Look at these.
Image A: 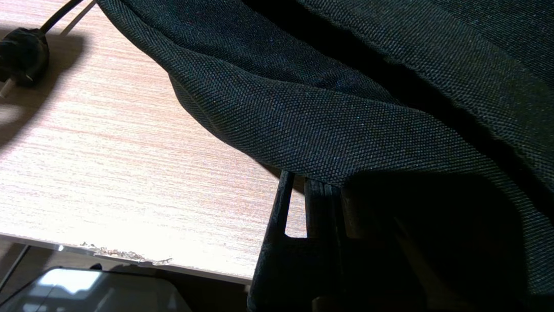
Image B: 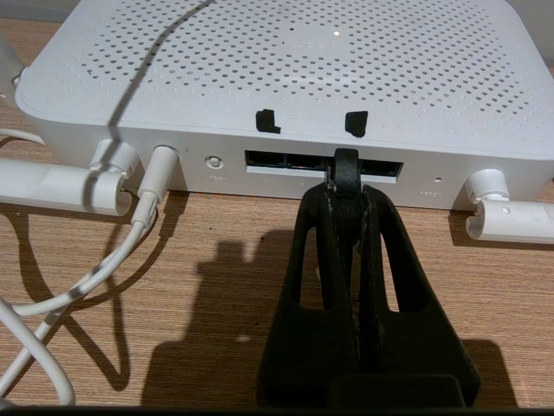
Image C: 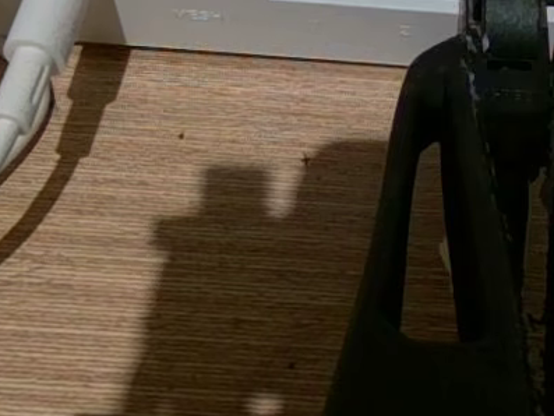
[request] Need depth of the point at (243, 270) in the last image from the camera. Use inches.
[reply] The point at (243, 270) in the last image sits about 6.1 inches away.
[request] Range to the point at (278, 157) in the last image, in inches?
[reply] I'd estimate 6.4 inches.
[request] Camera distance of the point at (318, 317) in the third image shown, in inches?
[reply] About 5.9 inches from the camera.
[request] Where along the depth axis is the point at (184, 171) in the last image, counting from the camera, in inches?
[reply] About 6.4 inches from the camera.
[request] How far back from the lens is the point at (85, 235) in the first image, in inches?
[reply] Its depth is about 7.8 inches.
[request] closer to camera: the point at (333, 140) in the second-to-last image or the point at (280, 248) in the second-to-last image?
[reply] The point at (333, 140) in the second-to-last image.
